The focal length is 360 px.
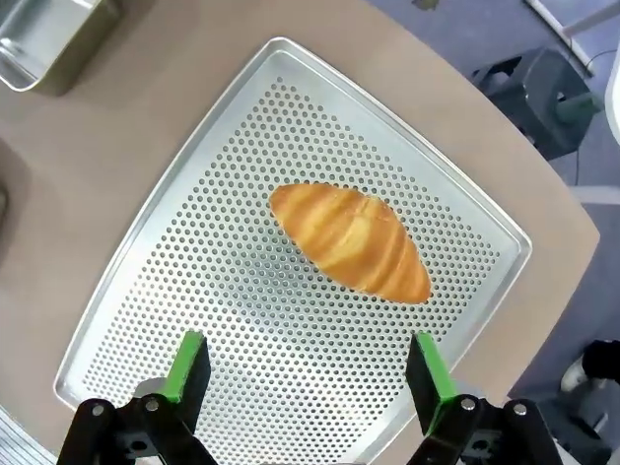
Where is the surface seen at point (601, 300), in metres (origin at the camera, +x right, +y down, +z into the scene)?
(1.447, 0.331, 1.317)

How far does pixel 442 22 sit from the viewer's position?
1177 mm

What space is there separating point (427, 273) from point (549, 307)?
0.532 feet

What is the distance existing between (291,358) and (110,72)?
0.305 metres

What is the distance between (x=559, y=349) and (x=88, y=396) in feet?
5.829

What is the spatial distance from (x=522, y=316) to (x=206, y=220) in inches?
12.61

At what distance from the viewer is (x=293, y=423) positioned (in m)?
0.303

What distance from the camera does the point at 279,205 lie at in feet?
0.847

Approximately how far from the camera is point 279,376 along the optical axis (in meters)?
0.298

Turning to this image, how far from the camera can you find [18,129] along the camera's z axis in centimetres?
26.0

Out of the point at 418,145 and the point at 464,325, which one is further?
the point at 464,325

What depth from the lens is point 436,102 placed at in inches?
11.45

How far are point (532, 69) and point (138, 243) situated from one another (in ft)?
3.289

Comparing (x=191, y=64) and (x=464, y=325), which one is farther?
(x=464, y=325)

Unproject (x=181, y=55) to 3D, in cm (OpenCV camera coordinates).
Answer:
(-11.1, -15.4, 27.0)

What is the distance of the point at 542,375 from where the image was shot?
1.324m

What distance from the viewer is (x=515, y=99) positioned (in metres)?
0.806

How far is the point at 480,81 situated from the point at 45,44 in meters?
1.304

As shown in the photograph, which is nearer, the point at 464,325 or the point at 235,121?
the point at 235,121

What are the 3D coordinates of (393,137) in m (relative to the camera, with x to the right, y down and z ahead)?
(0.071, -0.080, 0.288)

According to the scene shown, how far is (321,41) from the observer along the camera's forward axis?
10.97 inches
